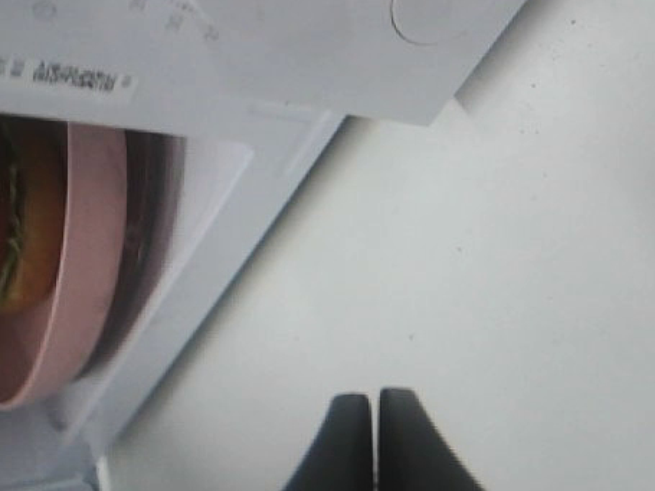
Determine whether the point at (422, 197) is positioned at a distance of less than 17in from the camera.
yep
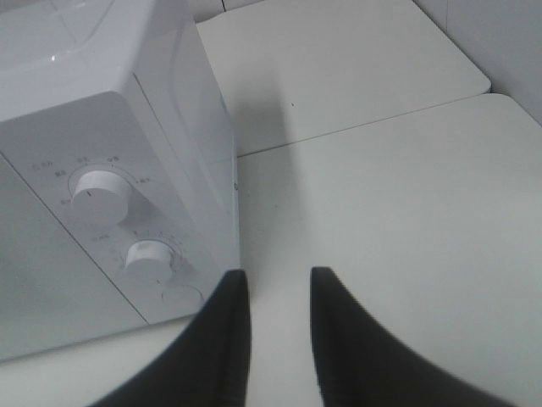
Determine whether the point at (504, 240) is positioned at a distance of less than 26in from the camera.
yep
